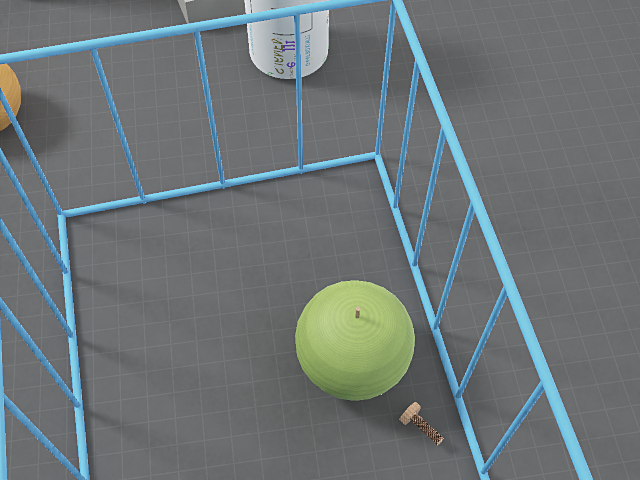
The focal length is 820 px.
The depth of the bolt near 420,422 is four hundred seventy-eight millimetres.
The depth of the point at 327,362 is four hundred fifty millimetres.
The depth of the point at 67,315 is five hundred sixteen millimetres.
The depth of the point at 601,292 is five hundred thirty-two millimetres.
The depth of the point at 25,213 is five hundred sixty millimetres.
